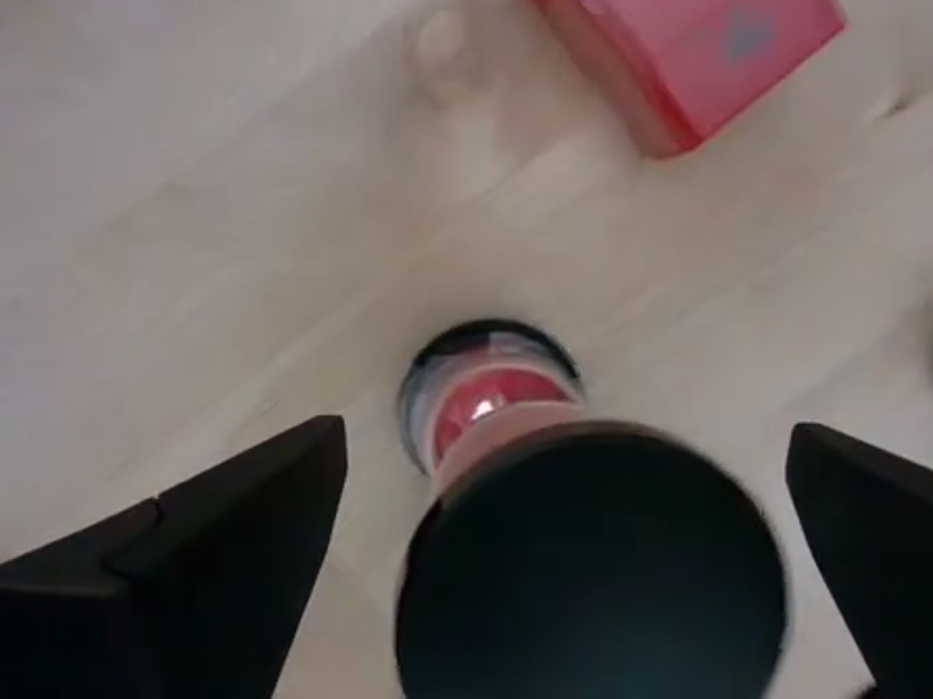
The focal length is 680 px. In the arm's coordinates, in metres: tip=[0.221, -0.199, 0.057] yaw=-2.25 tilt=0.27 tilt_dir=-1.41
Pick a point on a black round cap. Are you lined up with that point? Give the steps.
Black round cap: pixel (593, 587)
Where the gripper would land: (563, 447)
Error right in the image ≈ -0.007 m (as if seen from straight overhead; perspective puts the point's pixel right of the landing spot)
Error up in the image ≈ -0.002 m
Image right, in the arm's axes = (cos(yaw), sin(yaw)) = (cos(-2.25), sin(-2.25)) = (-0.628, -0.778)
Image up, in the arm's axes = (-sin(yaw), cos(yaw)) = (0.778, -0.628)
Move = error right × image right + error up × image up = -0.007 × (-0.628, -0.778) + (-0.002) × (0.778, -0.628) = (0.003, 0.007) m
Goal = tip + move = (0.221, -0.199) + (0.003, 0.007) = (0.224, -0.192) m
Length of the move = √(0.003² + 0.007²) = 0.008 m
Lined up (within 0.02 m)? 0.008 < 0.02, so yes
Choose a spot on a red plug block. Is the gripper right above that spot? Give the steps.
Red plug block: pixel (691, 23)
Where the gripper would land: (563, 447)
Error right in the image ≈ 0.037 m
Error up in the image ≈ 0.078 m
Image right, in the arm's axes = (cos(yaw), sin(yaw)) = (cos(-2.25), sin(-2.25)) = (-0.628, -0.778)
Image up, in the arm's axes = (-sin(yaw), cos(yaw)) = (0.778, -0.628)
Move = error right × image right + error up × image up = 0.037 × (-0.628, -0.778) + 0.078 × (0.778, -0.628) = (0.037, -0.078) m
Goal = tip + move = (0.221, -0.199) + (0.037, -0.078) = (0.258, -0.277) m
Length of the move = √(0.037² + (-0.078)²) = 0.086 m
Lined up (within 0.02 m)? 0.086 ≥ 0.02, so no
